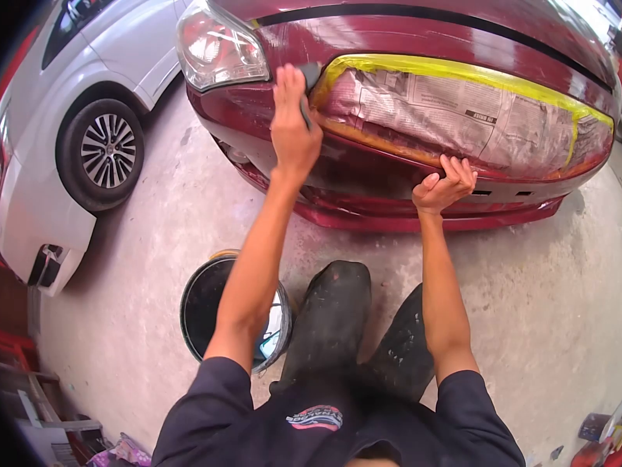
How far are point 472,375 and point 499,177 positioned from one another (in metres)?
0.370

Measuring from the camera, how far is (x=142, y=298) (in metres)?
0.992

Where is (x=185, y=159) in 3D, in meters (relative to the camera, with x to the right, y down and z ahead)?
(-0.801, -0.469, 1.324)

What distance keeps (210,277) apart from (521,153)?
2.641 ft

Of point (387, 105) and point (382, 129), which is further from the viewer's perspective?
point (382, 129)

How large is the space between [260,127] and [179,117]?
1.499m

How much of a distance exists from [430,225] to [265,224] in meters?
0.318

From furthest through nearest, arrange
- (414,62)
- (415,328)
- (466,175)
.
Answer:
(415,328)
(466,175)
(414,62)

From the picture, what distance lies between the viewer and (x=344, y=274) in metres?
0.532

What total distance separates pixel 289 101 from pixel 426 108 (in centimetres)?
20.5

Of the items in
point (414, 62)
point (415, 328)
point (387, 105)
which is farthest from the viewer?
point (415, 328)

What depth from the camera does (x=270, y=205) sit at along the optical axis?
366 mm

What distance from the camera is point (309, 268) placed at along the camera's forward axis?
0.904 m

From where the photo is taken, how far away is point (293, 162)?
358 mm

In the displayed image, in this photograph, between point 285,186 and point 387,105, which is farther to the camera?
point 285,186

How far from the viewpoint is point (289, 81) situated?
31.1 cm

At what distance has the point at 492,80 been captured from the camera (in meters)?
0.217

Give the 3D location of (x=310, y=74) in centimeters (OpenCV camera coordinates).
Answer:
(-0.5, -23.6, 30.0)

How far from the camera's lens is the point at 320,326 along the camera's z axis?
0.479 meters

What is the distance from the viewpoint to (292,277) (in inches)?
35.61

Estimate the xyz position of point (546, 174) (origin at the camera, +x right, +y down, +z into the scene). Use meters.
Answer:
(0.497, -0.132, 0.310)

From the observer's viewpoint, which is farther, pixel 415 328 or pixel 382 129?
pixel 415 328

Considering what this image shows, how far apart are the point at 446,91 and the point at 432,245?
0.920 ft
